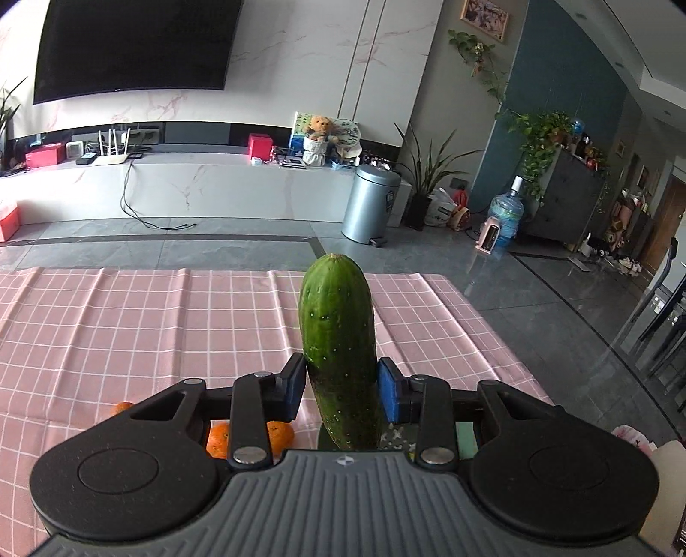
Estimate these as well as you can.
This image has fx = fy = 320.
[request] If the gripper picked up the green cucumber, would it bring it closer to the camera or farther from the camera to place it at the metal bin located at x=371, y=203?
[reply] farther
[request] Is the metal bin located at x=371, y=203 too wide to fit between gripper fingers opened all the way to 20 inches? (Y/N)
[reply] N.
